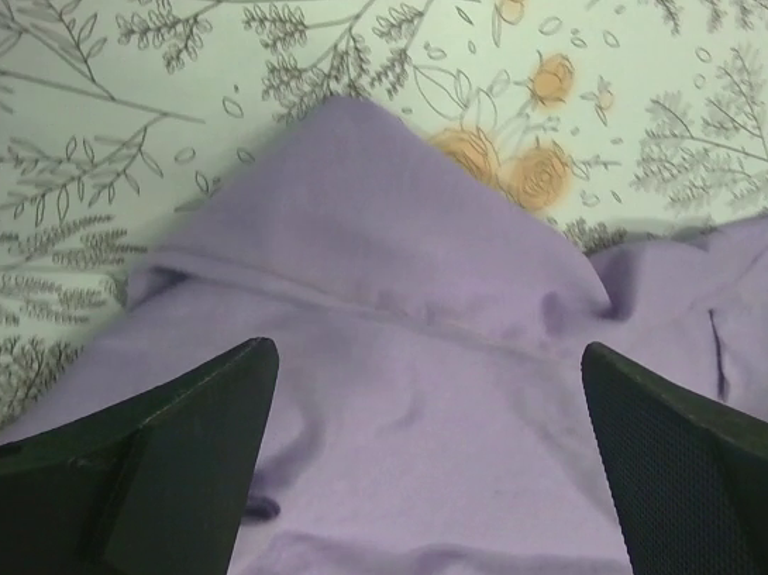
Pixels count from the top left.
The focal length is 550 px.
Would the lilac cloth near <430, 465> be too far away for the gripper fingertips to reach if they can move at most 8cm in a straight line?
yes

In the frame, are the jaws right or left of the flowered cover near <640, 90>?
left

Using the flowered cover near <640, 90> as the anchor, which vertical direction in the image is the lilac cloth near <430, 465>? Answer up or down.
down

